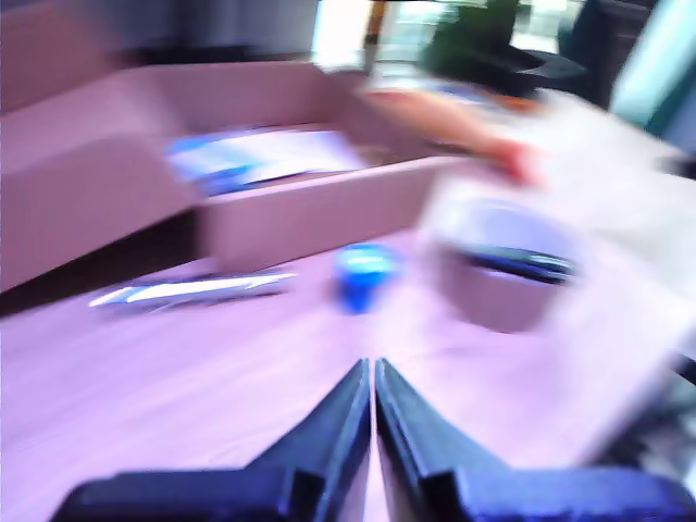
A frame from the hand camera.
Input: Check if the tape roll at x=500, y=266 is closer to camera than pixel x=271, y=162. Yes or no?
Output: yes
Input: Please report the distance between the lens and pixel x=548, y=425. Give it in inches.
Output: roughly 12 in
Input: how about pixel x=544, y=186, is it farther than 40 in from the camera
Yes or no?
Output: no
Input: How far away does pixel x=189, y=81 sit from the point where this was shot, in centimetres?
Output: roughly 45 cm
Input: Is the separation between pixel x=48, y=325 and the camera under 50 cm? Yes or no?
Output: yes
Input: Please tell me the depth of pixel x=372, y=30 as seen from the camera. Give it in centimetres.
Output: roughly 73 cm
